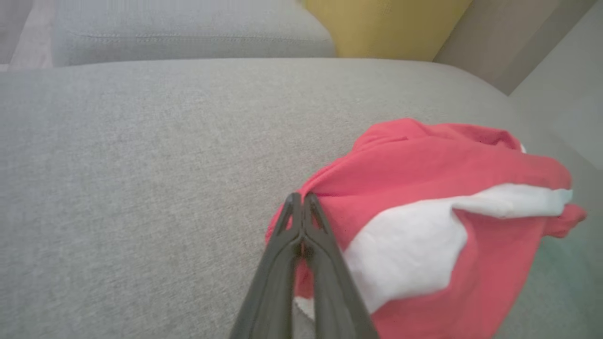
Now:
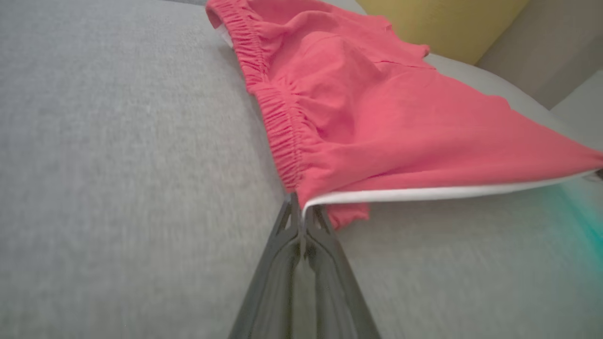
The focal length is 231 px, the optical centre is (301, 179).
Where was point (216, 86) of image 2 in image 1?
[137, 195]
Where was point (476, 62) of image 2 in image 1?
[433, 58]
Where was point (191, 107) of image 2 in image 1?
[108, 233]
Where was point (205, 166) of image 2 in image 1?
[126, 313]
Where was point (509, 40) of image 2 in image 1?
[462, 31]
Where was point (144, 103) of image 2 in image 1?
[56, 243]
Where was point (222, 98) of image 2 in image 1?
[144, 209]
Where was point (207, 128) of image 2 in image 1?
[127, 259]
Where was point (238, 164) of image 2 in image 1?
[163, 298]
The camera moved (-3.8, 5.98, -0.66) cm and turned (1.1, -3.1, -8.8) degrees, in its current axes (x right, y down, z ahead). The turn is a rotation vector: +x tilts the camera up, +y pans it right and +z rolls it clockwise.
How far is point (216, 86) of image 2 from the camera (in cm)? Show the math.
In image 1: (137, 195)
Lens distortion: small
Without the rotation = (137, 195) rotated by (-1.1, 3.1, 8.8) degrees = (154, 175)
Shift in y = 175 - 86 = 89 px
Pixels from centre = 175 - 179 = -4 px
Depth = (focal length * move down - pixels from centre * move ahead) / shift = (231 * 5.98 - (-4) * (-0.66)) / 89 = (1381.38 - 2.64) / 89 = 1378.74 / 89 = 15.5 cm
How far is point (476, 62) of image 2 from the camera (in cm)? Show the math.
In image 1: (433, 58)
Lens distortion: small
Without the rotation = (433, 58) rotated by (-1.1, 3.1, 8.8) degrees = (466, 82)
Shift in y = 82 - 62 = 20 px
Pixels from centre = 82 - 179 = -97 px
Depth = (focal length * move down - pixels from centre * move ahead) / shift = (231 * 5.98 - (-97) * (-0.66)) / 20 = (1381.38 - 64.02) / 20 = 1317.36 / 20 = 65.9 cm
